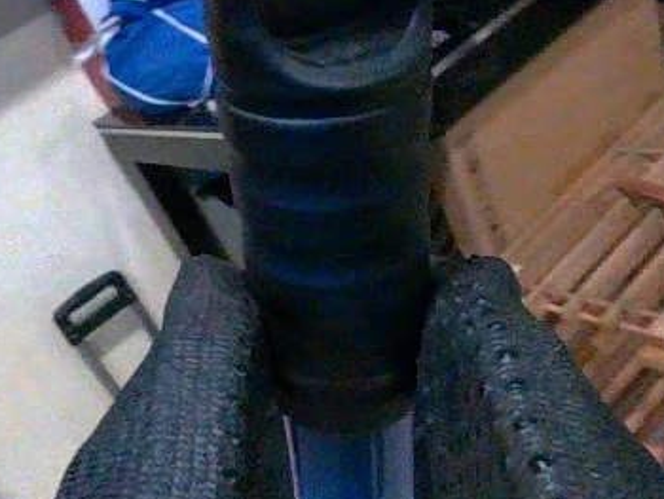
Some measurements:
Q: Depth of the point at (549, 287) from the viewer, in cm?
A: 79.5cm
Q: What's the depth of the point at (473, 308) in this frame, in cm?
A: 8.7cm
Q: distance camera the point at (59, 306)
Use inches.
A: 52.9in
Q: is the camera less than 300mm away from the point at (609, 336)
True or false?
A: false
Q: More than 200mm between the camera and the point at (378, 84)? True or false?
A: false
